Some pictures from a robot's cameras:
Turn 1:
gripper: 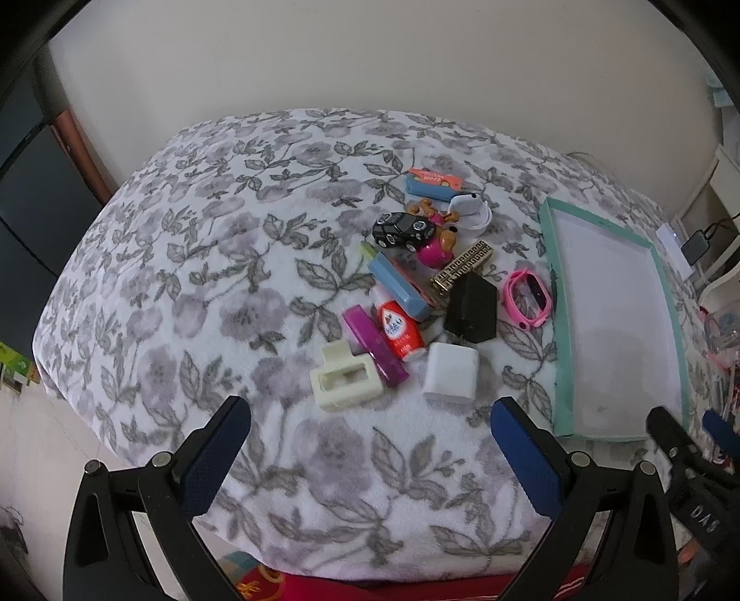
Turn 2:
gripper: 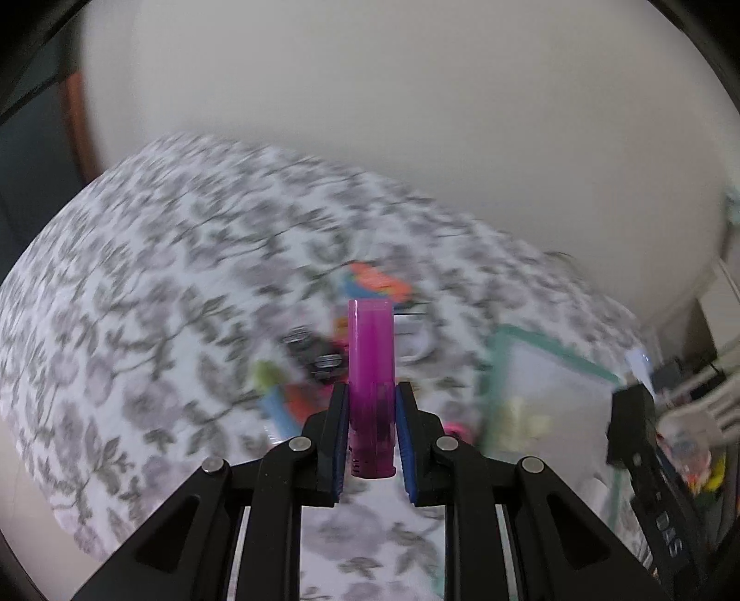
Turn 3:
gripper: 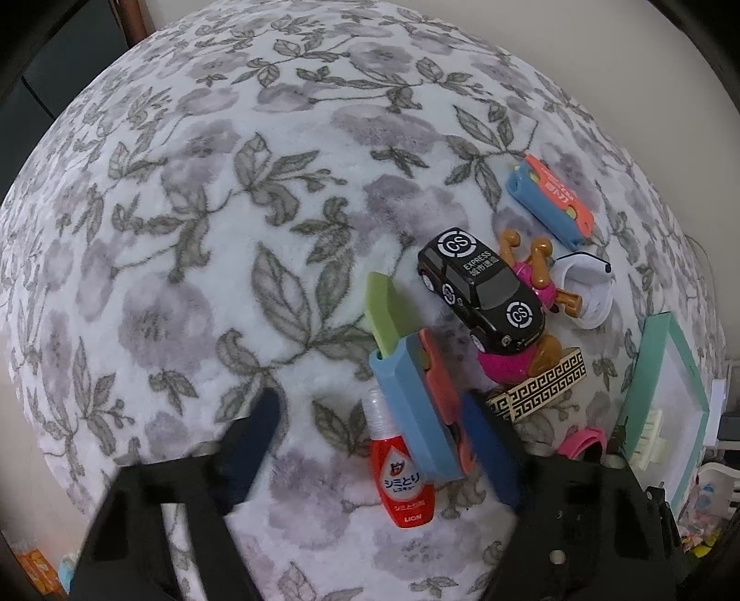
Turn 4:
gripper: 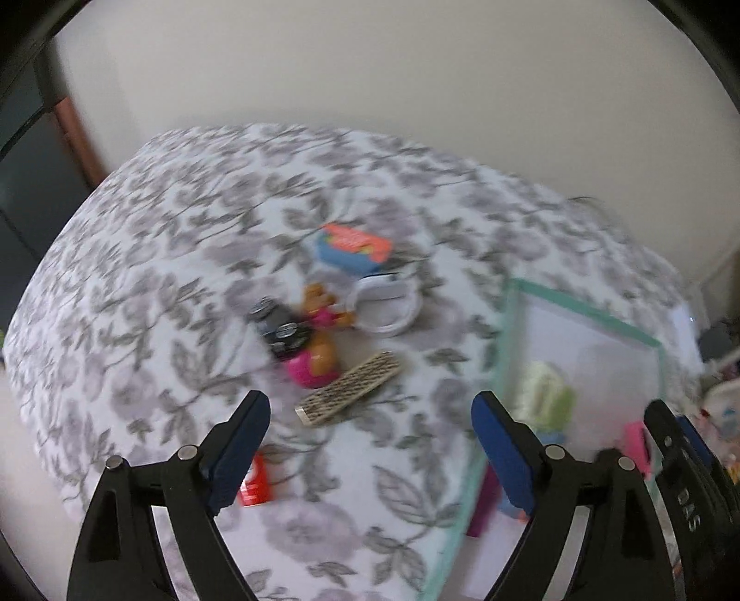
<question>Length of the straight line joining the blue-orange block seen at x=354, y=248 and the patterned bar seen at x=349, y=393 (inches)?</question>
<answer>5.1 inches</answer>
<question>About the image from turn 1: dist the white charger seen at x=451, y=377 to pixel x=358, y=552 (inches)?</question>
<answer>6.4 inches</answer>
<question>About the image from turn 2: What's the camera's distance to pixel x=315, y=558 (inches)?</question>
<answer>6.5 inches</answer>
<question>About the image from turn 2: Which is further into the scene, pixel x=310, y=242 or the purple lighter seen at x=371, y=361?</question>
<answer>pixel x=310, y=242</answer>
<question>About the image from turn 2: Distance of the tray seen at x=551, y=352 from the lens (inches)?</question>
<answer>11.9 inches</answer>
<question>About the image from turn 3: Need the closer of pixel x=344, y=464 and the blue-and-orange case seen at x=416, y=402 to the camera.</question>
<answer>the blue-and-orange case seen at x=416, y=402</answer>
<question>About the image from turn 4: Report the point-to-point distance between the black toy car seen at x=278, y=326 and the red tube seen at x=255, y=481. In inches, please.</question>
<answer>4.5 inches</answer>
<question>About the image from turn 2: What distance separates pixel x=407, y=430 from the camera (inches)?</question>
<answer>3.4 inches</answer>
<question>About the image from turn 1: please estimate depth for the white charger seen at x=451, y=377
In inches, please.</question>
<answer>8.3 inches</answer>
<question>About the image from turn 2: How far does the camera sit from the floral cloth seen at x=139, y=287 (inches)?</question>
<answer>10.3 inches</answer>
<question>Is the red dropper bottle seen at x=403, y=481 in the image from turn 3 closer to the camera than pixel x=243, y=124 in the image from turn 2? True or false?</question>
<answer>true</answer>
